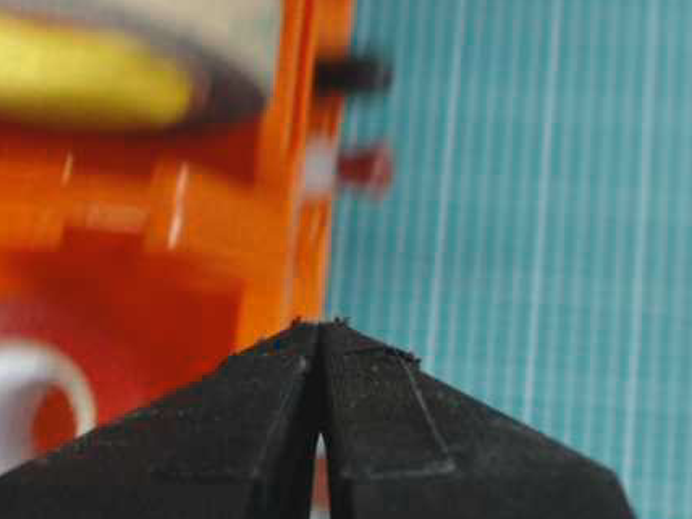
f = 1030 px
Relative to the camera, the spot at (448, 354) is deeper than the spot at (78, 311) by 22.1 centimetres.
Seen from the camera, the spot at (624, 440) lies at a depth of 11.4 centimetres.
In the depth comparison of the spot at (194, 215) and the spot at (681, 8), the closer one is the spot at (194, 215).
The camera sees the spot at (484, 65) at a depth of 54.5 centimetres.
The spot at (317, 222) appears at a camera distance of 36.4 centimetres.
